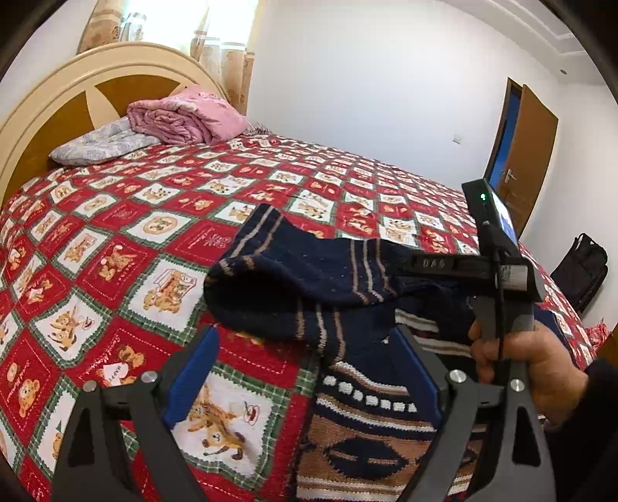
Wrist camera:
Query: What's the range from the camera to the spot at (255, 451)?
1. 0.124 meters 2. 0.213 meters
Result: 1
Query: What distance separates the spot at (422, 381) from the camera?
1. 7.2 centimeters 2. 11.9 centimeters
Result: 1
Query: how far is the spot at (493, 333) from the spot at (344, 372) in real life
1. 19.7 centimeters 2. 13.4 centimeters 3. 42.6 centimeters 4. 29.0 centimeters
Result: 2
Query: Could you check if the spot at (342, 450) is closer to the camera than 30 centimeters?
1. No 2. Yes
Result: 2
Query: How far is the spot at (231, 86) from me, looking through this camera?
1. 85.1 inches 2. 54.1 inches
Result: 2
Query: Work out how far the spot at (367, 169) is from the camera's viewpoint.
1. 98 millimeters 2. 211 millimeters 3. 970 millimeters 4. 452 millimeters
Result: 3
